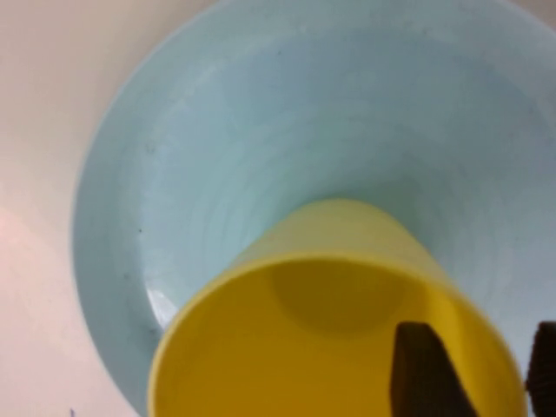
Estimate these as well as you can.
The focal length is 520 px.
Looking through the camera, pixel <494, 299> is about 20.9 cm away.
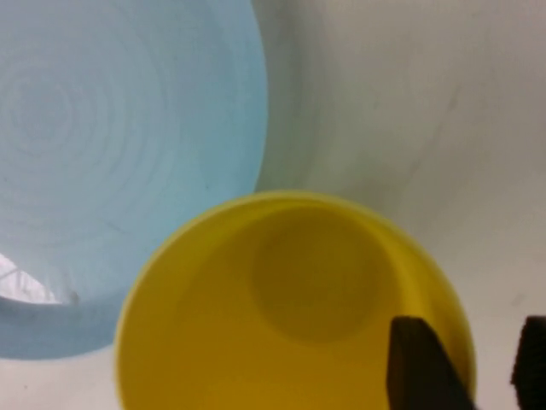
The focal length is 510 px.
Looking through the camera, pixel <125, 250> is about 23.8 cm away.
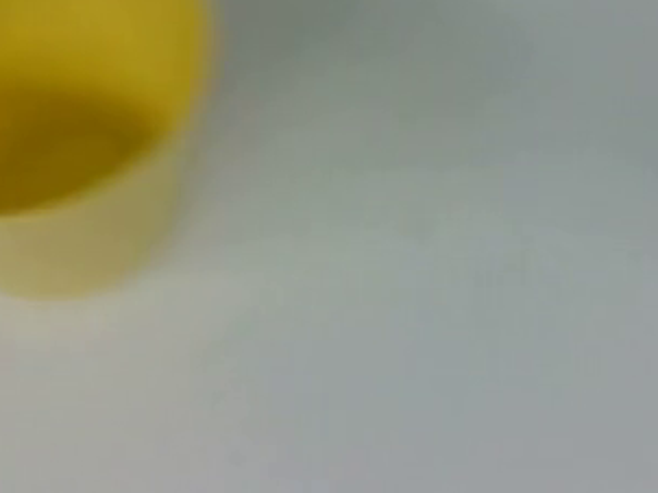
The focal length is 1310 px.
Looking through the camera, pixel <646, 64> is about 38.6 cm away.
